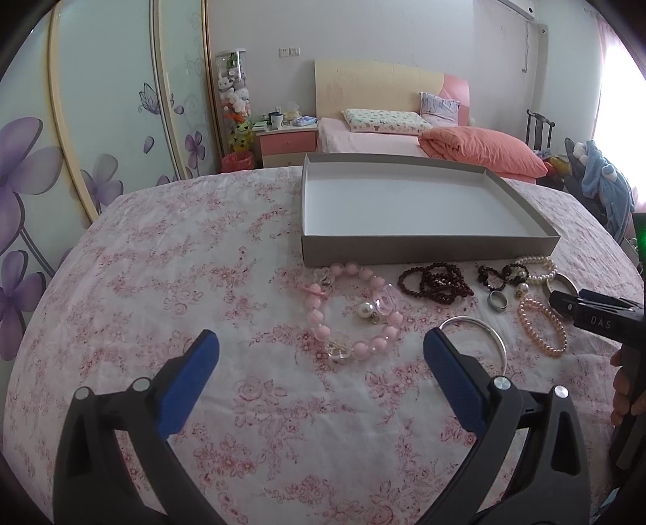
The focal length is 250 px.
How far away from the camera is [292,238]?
0.253 metres

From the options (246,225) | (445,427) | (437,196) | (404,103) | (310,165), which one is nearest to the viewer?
(445,427)

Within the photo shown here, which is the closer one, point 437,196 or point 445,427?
point 445,427

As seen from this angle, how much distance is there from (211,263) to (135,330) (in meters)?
0.100

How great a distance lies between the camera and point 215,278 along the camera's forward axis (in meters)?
0.212

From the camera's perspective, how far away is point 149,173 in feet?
3.163

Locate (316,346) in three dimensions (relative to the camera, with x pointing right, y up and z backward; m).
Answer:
(-0.004, -0.058, -0.166)

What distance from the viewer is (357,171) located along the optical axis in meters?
0.355

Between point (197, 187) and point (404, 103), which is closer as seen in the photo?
point (197, 187)

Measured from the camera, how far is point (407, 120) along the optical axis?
1574 millimetres

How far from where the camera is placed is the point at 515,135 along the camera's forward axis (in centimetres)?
197.3

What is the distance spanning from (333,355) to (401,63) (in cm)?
238.9

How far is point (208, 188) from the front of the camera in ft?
1.152

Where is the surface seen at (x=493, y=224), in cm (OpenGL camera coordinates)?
(23.2, 5.3, -27.4)

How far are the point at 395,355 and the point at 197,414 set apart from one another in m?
0.140

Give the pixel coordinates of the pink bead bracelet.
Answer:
(351, 311)

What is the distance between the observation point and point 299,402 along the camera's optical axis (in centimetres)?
13.6
